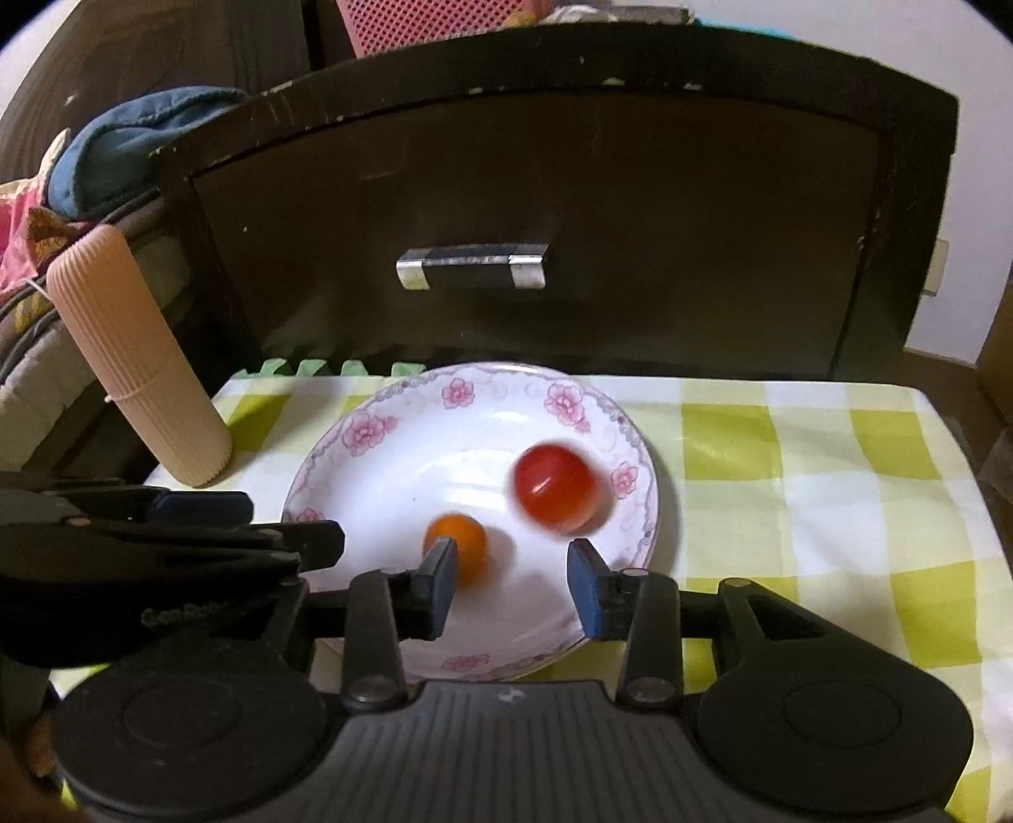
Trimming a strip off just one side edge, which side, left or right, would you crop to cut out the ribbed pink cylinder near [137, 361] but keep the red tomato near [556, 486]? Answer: left
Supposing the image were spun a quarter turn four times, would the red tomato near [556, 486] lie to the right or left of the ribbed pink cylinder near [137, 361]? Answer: right
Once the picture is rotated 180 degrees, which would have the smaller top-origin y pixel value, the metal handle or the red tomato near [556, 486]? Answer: the red tomato
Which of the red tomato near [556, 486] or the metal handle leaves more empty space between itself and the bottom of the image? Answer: the metal handle
